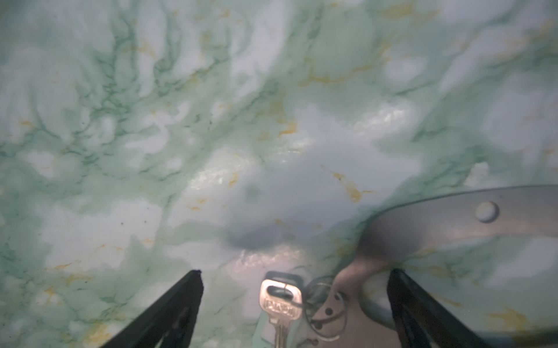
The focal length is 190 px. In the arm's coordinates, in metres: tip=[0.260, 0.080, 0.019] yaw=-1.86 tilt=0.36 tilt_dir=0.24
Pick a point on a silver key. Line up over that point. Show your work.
Silver key: pixel (281, 300)
Spot straight below the gripper: (296, 264)
Gap right in the picture ≈ -0.009 m
Gap up in the picture ≈ -0.022 m
Picture right, in the arm's axes = (cos(yaw), sin(yaw)) = (cos(-1.86), sin(-1.86)) = (-0.285, -0.958)
Picture up, in the arm's axes = (-sin(yaw), cos(yaw)) = (0.958, -0.285)
Move = gap right * picture right + gap up * picture up = -0.009 * (-0.285, -0.958) + (-0.022) * (0.958, -0.285) = (-0.019, 0.015) m
Goal = tip + move = (0.260, 0.080) + (-0.019, 0.015) = (0.241, 0.095) m
Length of the move = sqrt((-0.019)^2 + 0.015^2) = 0.024 m
Lined up to begin with (within 0.02 m)? 0.024 >= 0.02, so no
